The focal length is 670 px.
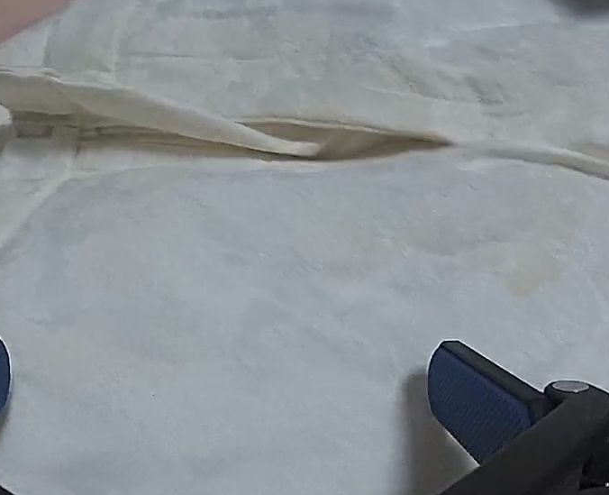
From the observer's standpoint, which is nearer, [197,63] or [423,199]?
[423,199]

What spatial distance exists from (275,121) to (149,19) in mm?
84

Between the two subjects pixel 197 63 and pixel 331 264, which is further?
pixel 197 63

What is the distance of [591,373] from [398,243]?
7.0 centimetres

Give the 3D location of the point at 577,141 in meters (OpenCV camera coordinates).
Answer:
(0.099, -0.036, 0.230)

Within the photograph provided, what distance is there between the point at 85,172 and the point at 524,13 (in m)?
0.197

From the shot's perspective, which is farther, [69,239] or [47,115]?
[47,115]

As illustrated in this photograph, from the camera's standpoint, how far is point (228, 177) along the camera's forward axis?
0.226 metres

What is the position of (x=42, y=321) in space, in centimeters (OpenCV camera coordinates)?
(-7.4, 2.2, 18.4)

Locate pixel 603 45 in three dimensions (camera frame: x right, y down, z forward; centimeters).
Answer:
(12.6, -8.0, 25.3)

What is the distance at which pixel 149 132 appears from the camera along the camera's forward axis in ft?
0.802

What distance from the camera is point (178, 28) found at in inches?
10.39

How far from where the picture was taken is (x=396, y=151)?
0.767ft

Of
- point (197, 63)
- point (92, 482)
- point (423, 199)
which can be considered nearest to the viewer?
point (92, 482)

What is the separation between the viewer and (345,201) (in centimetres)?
21.6

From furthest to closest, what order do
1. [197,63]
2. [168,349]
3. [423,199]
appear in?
[197,63], [423,199], [168,349]

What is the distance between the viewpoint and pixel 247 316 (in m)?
0.187

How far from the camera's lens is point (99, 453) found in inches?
6.12

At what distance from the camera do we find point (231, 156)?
23.6 cm

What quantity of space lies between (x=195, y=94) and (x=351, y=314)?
4.17 inches

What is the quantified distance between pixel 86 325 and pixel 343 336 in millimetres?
72

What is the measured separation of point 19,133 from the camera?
253mm

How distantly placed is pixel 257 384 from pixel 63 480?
0.054 metres
